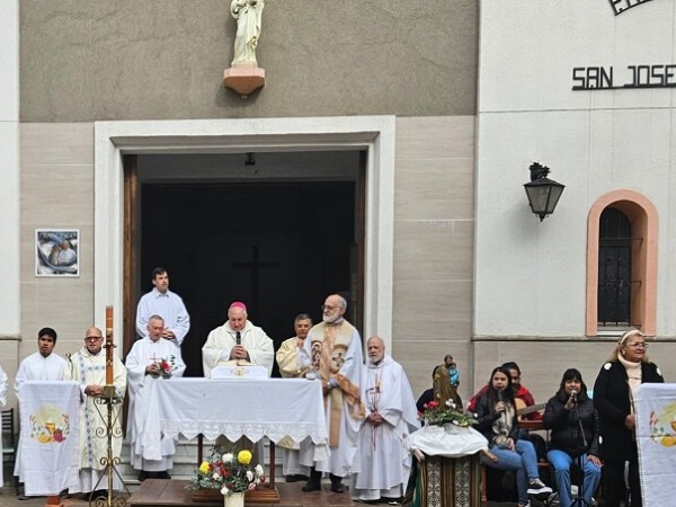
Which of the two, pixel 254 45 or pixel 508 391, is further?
pixel 254 45

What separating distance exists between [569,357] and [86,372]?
5302 millimetres

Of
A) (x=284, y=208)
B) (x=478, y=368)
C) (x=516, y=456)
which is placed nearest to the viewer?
(x=516, y=456)

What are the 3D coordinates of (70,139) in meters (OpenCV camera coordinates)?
(-3.20, -1.37, 9.71)

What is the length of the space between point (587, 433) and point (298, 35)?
5.43 metres

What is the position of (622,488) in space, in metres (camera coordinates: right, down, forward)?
(2.48, 2.05, 7.06)

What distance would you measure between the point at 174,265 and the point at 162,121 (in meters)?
6.74

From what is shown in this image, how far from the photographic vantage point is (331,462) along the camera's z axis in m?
8.32

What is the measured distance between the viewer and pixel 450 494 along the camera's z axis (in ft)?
23.0

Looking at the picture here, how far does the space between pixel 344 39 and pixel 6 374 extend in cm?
552

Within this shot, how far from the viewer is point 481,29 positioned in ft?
30.3

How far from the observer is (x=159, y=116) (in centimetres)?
965

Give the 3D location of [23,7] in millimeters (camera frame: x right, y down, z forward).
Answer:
(-3770, -2948, 9711)

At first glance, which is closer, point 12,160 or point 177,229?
point 12,160

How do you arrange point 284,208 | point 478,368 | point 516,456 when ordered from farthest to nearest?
point 284,208
point 478,368
point 516,456

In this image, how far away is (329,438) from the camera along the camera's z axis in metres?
8.29

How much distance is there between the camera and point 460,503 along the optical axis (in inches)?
276

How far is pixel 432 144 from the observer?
30.9 ft

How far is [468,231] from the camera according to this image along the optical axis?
936 centimetres

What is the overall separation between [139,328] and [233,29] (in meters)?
3.69

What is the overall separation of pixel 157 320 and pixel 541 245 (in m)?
4.41

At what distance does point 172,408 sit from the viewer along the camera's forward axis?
25.2ft

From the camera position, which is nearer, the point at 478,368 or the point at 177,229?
the point at 478,368
